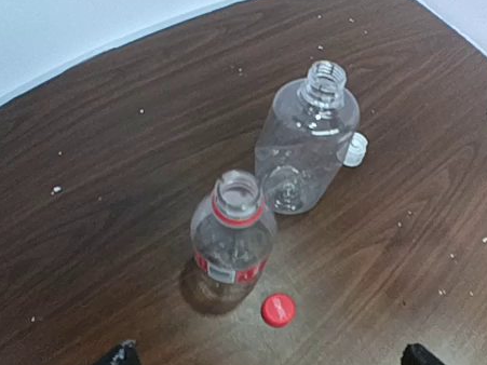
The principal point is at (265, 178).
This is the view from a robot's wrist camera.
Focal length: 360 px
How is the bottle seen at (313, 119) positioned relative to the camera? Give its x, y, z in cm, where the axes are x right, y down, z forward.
[3.5, -4.3, 26.3]

